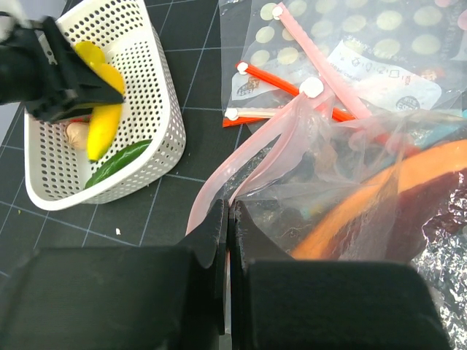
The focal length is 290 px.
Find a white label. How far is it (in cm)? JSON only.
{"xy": [388, 87], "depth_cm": 32.5}
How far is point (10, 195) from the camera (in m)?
0.530
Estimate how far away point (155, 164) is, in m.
0.349
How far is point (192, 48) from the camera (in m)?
0.470
